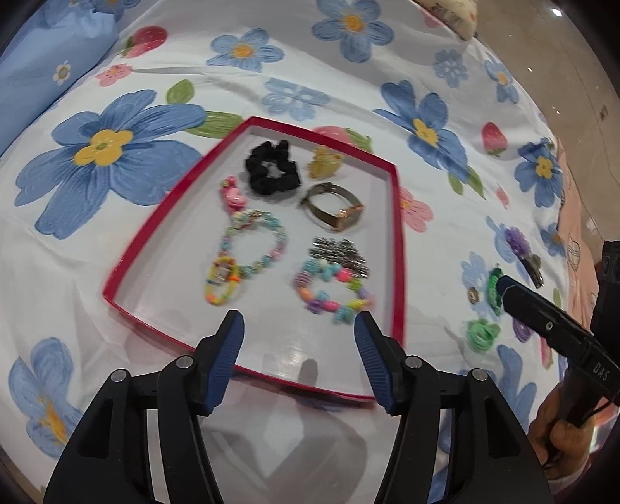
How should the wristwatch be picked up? Grip it gently by its band so the watch face isn't pressed or scratched.
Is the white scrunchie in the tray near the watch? No, the scrunchie there is black.
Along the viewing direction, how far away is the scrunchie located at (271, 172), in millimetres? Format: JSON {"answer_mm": 247}
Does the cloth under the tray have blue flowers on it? Yes, the cloth is printed with large blue flowers.
